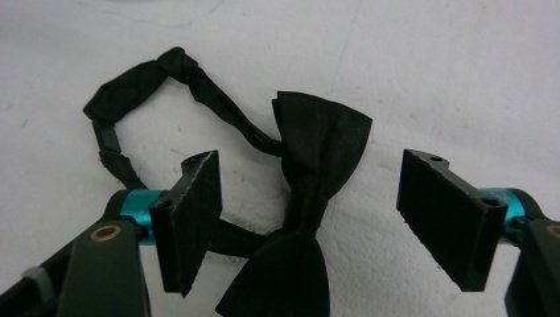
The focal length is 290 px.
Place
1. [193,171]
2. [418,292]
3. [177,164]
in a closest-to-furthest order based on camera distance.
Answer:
1. [193,171]
2. [418,292]
3. [177,164]

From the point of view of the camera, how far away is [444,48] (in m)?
0.148

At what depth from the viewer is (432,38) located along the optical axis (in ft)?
0.490

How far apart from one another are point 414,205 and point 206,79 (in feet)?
0.347

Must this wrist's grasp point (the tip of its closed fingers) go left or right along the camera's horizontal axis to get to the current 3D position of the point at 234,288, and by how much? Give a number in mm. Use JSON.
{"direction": "left", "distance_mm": 26}

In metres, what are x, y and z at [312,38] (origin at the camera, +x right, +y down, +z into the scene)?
(0.018, -0.065, 0.154)

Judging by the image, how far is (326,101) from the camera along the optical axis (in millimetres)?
132

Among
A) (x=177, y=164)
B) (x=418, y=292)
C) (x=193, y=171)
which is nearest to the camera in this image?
(x=193, y=171)

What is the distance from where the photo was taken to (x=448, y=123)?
0.454 ft

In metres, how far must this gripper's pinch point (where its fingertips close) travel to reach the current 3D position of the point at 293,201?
0.013

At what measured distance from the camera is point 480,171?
0.434 ft

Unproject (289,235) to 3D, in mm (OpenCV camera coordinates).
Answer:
(4, 30, 113)

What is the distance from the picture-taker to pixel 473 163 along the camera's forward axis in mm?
133

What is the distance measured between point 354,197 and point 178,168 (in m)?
0.086

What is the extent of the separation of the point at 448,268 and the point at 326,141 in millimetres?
66

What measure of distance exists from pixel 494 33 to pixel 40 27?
25.3 centimetres

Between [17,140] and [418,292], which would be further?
[17,140]

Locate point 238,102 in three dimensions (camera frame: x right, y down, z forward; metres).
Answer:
(-0.021, -0.029, 0.148)

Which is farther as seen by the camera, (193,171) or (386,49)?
(386,49)

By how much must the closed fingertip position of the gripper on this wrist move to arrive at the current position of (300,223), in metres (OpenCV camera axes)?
(-0.001, 0.018, 0.003)

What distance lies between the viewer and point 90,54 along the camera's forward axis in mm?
160

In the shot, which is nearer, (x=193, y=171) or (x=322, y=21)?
(x=193, y=171)

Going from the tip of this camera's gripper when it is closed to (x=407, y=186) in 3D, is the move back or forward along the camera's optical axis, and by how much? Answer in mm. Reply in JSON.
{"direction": "back", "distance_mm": 20}

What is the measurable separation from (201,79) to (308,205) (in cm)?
7.8

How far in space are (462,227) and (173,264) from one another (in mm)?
70

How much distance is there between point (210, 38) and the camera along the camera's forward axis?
158mm

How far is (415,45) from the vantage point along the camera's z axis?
0.490ft
